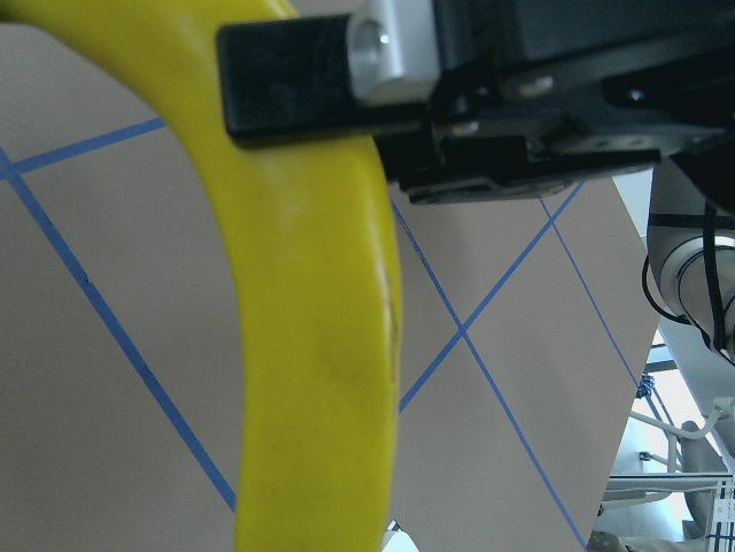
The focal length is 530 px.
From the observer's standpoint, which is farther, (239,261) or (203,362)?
(203,362)

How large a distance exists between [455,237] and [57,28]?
710 mm

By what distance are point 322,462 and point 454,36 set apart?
0.10m

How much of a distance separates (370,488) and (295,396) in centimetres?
3.2

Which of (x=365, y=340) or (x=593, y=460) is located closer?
(x=365, y=340)

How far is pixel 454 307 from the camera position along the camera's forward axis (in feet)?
2.48

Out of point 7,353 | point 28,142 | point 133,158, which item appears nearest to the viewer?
point 7,353

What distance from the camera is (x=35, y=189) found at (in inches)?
16.68

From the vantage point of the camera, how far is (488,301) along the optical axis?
2.688ft

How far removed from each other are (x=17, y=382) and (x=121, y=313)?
0.09m

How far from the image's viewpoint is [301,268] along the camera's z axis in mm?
126

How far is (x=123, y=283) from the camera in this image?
0.45m

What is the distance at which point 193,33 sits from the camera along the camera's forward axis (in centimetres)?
11.5

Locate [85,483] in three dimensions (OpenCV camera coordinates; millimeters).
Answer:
(-210, 153, 396)

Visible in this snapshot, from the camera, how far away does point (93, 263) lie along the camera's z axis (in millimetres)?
440

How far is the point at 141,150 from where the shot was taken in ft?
1.62

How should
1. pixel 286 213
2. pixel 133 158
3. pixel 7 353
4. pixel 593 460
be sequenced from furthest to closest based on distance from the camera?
pixel 593 460, pixel 133 158, pixel 7 353, pixel 286 213

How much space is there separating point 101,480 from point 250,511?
12.92 inches

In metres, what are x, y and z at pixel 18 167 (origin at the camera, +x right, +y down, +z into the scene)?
(-0.275, -0.088, 0.419)

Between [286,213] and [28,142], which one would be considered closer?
[286,213]

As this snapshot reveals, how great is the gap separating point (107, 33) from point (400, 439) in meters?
0.57

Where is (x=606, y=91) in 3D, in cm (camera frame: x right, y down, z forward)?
(4.9, -3.8, 10.8)

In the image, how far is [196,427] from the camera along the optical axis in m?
0.47
